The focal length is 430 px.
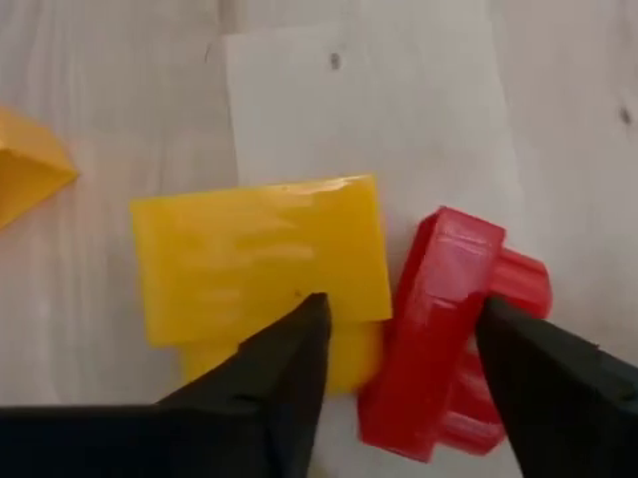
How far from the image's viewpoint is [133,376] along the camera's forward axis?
0.128m

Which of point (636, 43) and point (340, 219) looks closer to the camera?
point (340, 219)

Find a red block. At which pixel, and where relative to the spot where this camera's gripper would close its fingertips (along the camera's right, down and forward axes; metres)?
(433, 339), offset (0.005, 0.004, -0.012)

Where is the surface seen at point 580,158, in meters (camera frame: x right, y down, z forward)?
(0.078, -0.024, 0.122)

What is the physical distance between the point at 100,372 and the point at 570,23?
0.175 m

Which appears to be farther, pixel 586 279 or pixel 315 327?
pixel 586 279

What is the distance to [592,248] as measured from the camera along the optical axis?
0.120 metres

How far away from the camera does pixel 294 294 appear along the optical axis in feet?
0.311

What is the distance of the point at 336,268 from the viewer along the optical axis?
9.5cm

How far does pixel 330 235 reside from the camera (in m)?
0.095

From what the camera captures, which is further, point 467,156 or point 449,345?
point 467,156

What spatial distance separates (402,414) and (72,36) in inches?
5.58

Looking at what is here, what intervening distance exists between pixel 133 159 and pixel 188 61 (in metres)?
0.033

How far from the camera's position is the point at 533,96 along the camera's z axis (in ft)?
0.406

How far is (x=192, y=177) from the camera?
0.130 meters

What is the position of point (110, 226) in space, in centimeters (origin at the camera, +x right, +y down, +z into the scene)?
(-6.0, -0.4, 13.1)

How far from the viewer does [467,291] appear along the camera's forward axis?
0.095m

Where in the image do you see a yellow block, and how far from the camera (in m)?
[261,259], 0.095 m

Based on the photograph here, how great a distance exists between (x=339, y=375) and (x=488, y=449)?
40 mm
